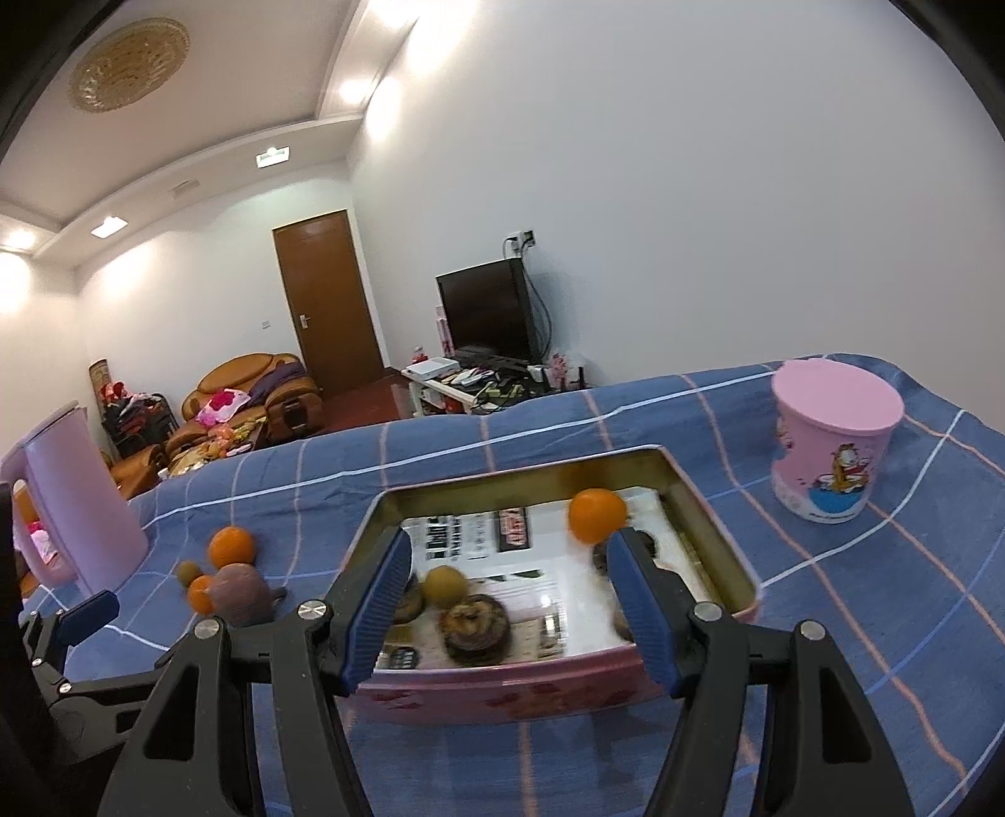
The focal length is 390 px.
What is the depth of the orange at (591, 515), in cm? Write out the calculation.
Real size ~ 3.7 cm
Endpoints: (571, 532), (618, 496)
Size in the image = sqrt((618 - 571)**2 + (532 - 496)**2) = 59 px
Distance = focal length * real size / size in the image = 390 * 3.7 / 59 = 24.5 cm
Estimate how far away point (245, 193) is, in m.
2.906
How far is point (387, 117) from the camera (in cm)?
217.1
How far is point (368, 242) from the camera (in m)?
3.532
